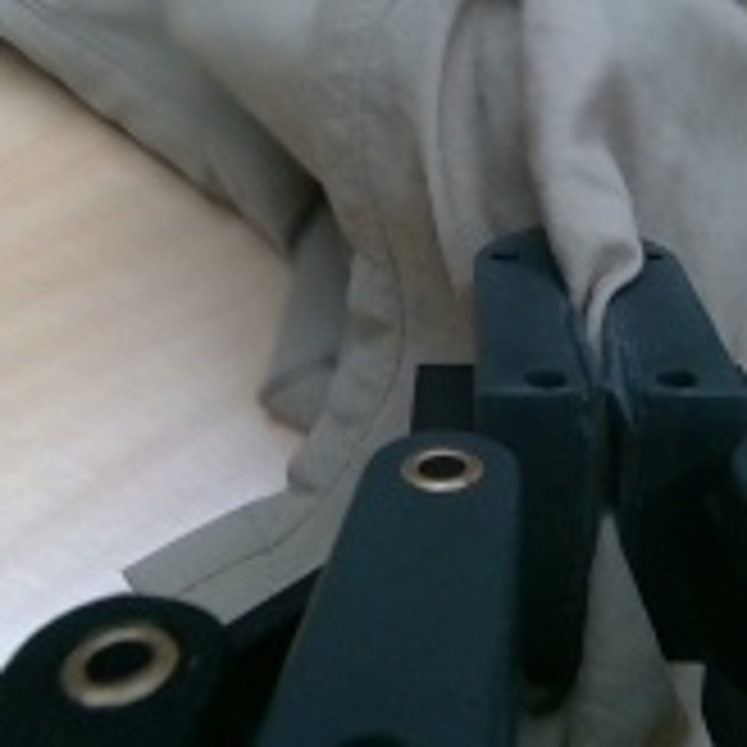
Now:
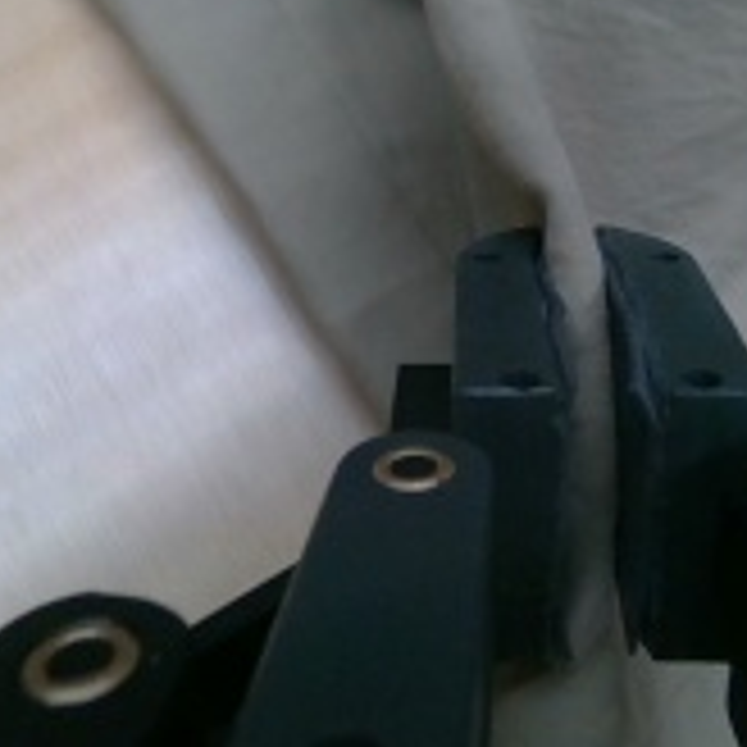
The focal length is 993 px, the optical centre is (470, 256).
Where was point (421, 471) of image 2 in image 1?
on the gripper
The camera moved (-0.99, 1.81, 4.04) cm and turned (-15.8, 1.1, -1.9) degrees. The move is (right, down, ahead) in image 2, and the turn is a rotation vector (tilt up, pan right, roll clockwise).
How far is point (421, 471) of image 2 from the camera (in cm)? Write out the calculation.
Same point in image 1: it moves with the camera, so can't triangulate
Estimated depth ≈ 7.4 cm
